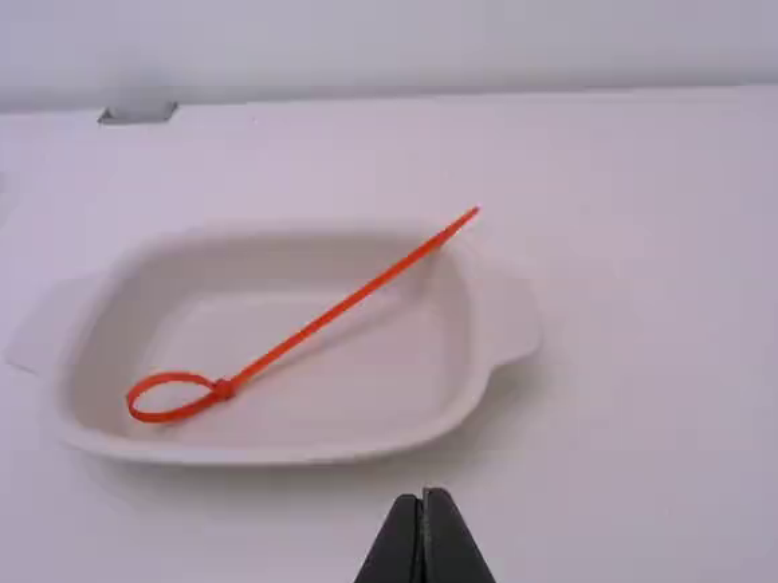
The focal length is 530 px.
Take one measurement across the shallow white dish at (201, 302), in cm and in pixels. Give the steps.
Real size ≈ 23.7 cm
Opposite edges: (10, 347), (537, 347)
Size in pixels = 537 - 10 = 527 px
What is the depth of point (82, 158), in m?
0.422
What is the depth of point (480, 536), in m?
0.213
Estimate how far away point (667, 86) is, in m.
0.507
